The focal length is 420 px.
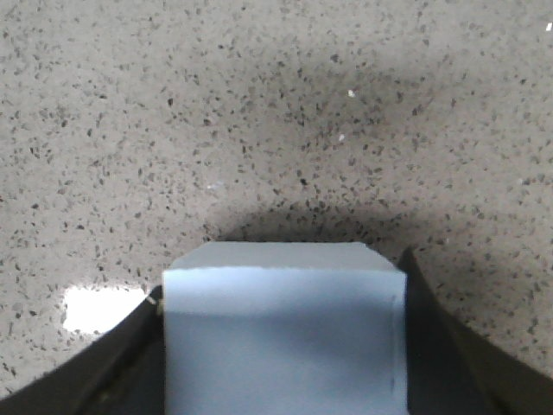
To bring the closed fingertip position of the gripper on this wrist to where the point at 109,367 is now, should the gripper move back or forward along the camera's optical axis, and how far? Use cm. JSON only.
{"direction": "back", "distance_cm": 4.1}

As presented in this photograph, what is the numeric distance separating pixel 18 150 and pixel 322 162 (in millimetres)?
117

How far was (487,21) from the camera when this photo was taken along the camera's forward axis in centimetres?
17.0

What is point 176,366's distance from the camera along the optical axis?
10.2 cm

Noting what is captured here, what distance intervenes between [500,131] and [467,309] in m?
0.070

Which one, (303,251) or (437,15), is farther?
(437,15)

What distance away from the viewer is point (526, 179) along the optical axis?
16.7 centimetres

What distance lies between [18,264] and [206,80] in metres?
0.100

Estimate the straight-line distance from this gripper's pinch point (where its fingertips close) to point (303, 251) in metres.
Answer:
0.024

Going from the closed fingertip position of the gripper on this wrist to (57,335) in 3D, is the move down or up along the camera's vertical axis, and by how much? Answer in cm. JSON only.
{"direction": "down", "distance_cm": 2.0}

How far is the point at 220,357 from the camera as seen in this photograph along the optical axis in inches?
4.05

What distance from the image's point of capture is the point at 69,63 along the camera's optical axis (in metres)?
0.167

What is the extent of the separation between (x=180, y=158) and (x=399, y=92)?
9.0cm

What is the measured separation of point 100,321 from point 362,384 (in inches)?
4.13

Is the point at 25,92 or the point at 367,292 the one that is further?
the point at 25,92

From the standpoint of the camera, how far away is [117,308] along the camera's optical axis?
6.39 inches

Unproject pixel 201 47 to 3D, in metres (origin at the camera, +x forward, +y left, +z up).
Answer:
(0.168, 0.028, 0.059)

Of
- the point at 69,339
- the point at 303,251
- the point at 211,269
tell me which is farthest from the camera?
the point at 69,339

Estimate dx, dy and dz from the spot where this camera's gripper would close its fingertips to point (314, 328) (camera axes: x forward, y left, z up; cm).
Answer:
(-1.3, -0.7, 0.0)

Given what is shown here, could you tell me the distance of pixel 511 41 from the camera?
0.170m

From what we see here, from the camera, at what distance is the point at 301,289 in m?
0.103

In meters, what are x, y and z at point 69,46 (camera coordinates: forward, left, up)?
(0.167, 0.080, 0.059)

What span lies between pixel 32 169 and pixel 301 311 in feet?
0.403

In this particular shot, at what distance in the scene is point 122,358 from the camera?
0.079 m

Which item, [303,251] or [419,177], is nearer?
[303,251]

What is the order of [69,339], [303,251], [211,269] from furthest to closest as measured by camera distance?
[69,339], [303,251], [211,269]

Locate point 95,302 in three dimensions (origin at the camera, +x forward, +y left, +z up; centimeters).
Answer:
(16.2, 6.8, -4.0)
